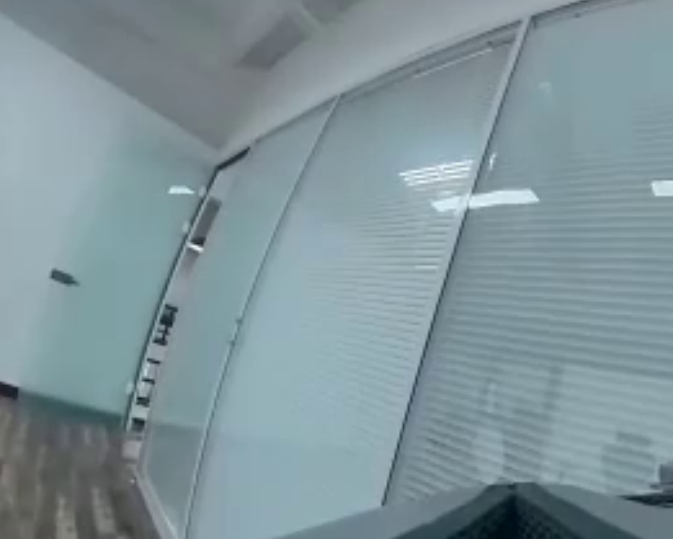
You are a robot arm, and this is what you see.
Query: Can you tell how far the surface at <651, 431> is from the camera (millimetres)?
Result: ~433 mm
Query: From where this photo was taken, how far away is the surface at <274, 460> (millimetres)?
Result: ~1253 mm
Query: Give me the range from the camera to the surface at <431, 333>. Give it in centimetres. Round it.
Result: ~90 cm
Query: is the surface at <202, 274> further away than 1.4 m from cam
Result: Yes
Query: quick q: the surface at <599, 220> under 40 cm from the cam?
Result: No
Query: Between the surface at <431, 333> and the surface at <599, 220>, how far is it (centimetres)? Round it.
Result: ~47 cm
